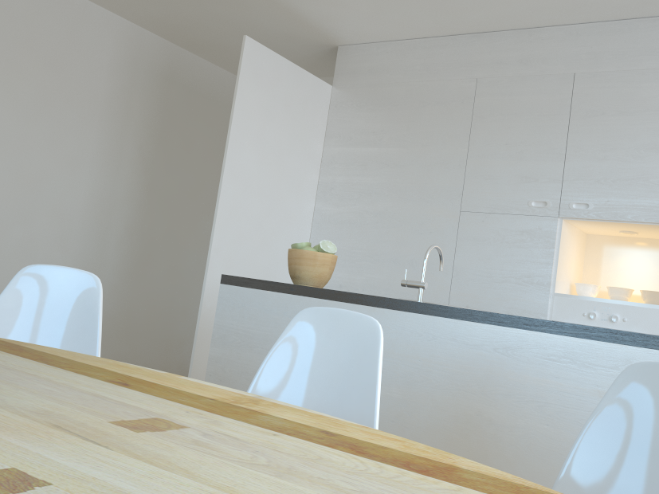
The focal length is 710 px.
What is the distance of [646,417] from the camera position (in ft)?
4.29

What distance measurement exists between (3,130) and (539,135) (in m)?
3.31

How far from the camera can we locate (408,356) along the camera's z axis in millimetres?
2424

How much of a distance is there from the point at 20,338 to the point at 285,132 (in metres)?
2.80

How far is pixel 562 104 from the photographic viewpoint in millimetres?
4075

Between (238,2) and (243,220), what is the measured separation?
4.67 feet

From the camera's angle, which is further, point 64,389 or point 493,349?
point 493,349

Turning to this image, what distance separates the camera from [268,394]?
5.87ft

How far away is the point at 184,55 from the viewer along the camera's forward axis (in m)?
5.63

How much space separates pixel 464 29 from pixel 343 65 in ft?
3.12

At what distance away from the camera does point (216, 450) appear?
87cm

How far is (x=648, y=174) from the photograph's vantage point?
148 inches

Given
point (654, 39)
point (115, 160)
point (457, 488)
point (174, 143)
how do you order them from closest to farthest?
point (457, 488), point (654, 39), point (115, 160), point (174, 143)

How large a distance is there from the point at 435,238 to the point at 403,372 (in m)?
2.08

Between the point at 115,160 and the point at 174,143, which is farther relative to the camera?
the point at 174,143

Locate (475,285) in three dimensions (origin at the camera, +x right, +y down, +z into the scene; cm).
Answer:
(87, 23, 422)

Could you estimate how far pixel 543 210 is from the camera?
13.3 feet

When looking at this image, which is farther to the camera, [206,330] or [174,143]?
[174,143]

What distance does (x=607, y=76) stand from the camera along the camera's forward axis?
13.0ft

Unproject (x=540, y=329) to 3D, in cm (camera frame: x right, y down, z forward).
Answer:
(65, 25, 219)

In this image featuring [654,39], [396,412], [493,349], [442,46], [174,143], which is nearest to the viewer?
[493,349]

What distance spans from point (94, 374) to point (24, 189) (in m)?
3.69

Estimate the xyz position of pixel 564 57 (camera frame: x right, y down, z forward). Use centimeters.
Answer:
(138, -111, 411)
